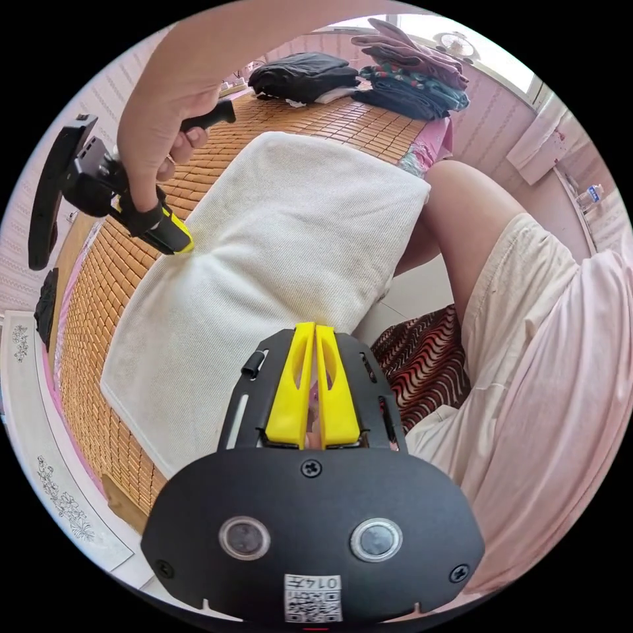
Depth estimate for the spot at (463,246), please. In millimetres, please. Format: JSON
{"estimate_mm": 211}
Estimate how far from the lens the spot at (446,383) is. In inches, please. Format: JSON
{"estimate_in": 9.1}
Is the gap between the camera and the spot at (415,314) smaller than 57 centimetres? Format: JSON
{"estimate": false}
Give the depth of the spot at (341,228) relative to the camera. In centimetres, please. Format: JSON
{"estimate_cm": 18.2}
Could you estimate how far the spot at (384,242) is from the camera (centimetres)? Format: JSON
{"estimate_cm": 17.8}
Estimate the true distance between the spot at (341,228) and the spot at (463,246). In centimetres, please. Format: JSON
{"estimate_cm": 19.3}
